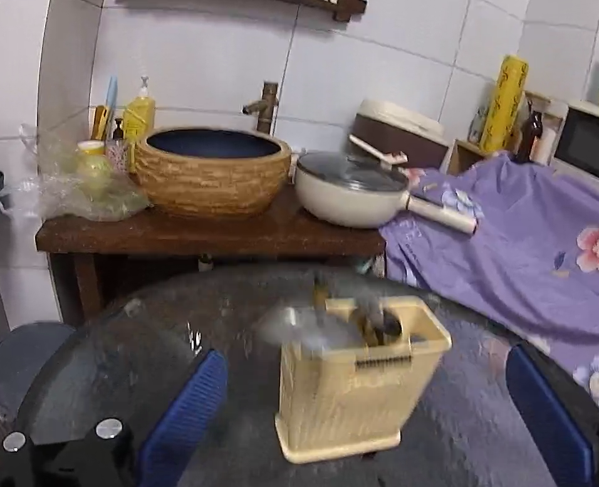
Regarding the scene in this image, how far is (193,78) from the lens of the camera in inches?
41.15

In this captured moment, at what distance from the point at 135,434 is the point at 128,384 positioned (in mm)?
393

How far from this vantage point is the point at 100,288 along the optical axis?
0.81 m

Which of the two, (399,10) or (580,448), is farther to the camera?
(399,10)

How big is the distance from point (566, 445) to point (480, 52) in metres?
1.51

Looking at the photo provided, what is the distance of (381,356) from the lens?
302 millimetres

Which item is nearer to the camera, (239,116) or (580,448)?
(580,448)

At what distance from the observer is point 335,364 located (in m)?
0.29

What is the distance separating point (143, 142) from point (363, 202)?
0.53 m

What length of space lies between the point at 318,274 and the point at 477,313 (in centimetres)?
31.2

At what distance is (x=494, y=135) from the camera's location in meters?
1.19

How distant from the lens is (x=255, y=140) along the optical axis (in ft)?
3.41

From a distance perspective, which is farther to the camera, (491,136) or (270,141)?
(491,136)

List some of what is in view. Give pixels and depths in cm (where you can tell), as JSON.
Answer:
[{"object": "purple flowered cloth", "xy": [588, 283], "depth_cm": 74.1}, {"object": "white lidded pan", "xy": [356, 192], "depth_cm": 83.6}, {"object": "cream utensil holder", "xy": [359, 383], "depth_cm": 31.4}, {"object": "round glass tabletop", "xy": [131, 365]}, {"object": "woven-look basin", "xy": [215, 173], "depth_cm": 75.6}]

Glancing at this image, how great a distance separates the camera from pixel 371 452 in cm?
37.5

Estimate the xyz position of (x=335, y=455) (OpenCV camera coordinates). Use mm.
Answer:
(30, 226, 366)

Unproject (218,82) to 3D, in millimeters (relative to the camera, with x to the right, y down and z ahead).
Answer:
(-257, -479, 1073)

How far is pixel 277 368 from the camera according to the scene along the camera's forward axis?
0.48 metres
